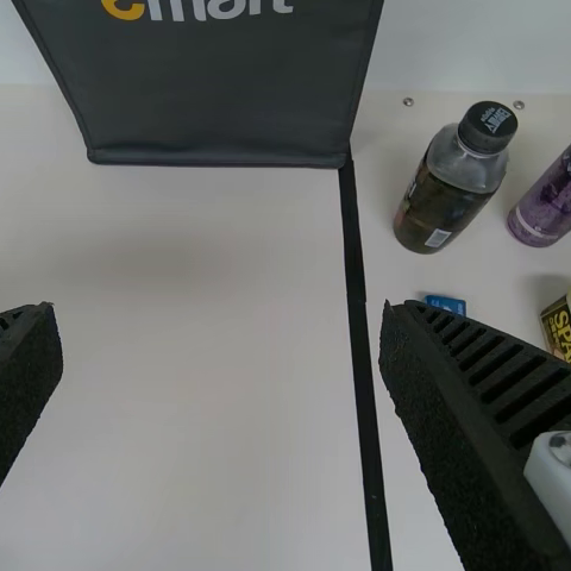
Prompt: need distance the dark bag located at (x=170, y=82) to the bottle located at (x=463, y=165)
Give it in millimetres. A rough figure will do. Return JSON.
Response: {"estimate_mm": 274}

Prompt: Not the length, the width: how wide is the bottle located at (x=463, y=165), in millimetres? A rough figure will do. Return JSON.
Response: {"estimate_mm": 65}

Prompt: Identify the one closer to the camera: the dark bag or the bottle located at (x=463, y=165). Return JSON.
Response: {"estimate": "bottle"}

